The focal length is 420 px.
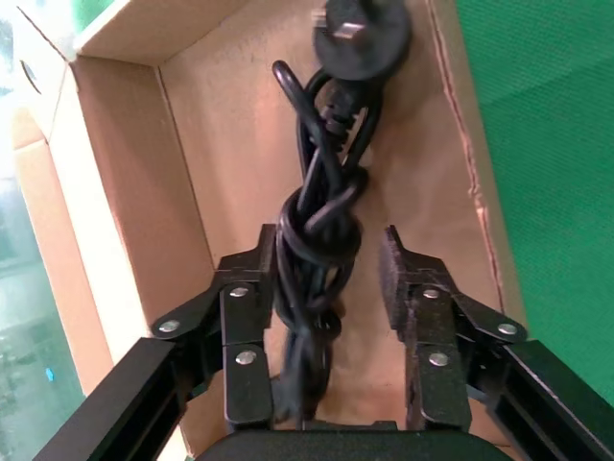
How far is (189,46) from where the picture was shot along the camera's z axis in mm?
232

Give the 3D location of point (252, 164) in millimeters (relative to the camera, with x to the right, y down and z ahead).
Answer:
(-29, -35, 225)

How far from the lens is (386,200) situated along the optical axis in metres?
0.189

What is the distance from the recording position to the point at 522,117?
15.3cm

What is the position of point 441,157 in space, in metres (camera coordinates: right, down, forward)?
(0.055, -0.030, 0.171)

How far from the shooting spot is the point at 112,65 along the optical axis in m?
0.233

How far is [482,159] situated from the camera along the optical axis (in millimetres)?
160

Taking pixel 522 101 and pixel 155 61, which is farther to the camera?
pixel 155 61

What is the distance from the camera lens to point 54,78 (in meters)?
0.242

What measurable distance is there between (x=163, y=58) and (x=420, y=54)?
151mm

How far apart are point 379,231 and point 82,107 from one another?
170mm

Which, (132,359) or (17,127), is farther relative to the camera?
(17,127)

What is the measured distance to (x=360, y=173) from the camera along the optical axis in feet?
0.591

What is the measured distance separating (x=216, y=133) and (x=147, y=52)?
5.8cm

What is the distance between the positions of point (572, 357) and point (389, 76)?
0.425ft

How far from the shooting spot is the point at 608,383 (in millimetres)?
156

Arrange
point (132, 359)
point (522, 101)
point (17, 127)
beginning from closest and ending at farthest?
point (132, 359), point (522, 101), point (17, 127)

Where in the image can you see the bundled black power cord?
(322, 206)
